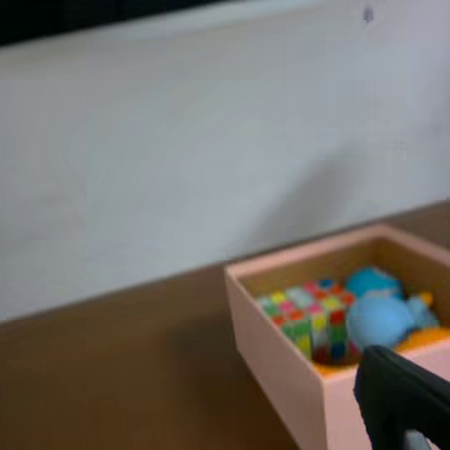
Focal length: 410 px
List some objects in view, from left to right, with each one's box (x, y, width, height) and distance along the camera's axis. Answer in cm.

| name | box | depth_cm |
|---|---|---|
| colorful checkered cube | [258, 280, 97, 84] | 38.7 |
| blue plush toy | [346, 268, 56, 33] | 41.4 |
| blue plush toy | [346, 292, 93, 58] | 34.4 |

